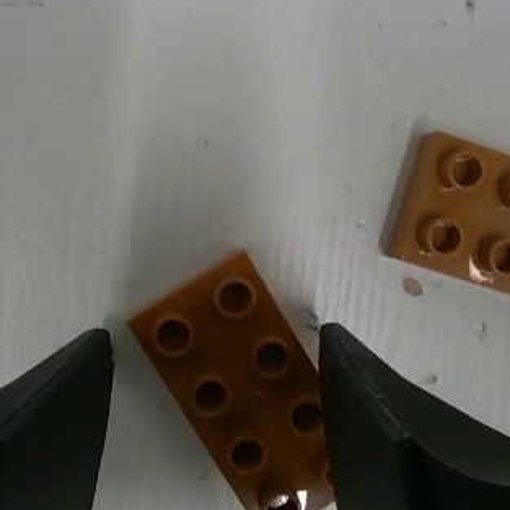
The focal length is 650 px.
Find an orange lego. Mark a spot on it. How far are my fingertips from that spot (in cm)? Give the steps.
Where the fingertips would meet: at (215, 342), depth ≈ 14.9 cm
Orange lego: at (219, 339), depth ≈ 14.8 cm
Forward = object depth - fingertip depth = 14.8 - 14.9 = -0.1 cm
Right of the fingertips ≈ 0.1 cm
Down from the fingertips ≈ -0.1 cm
Total distance = √(forward² + right² + down²) = √((-0.1)² + 0.1² + (-0.1)²) = 0.2 cm
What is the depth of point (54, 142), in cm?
14.7
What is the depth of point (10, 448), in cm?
8.6
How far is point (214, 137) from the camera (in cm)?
15.1
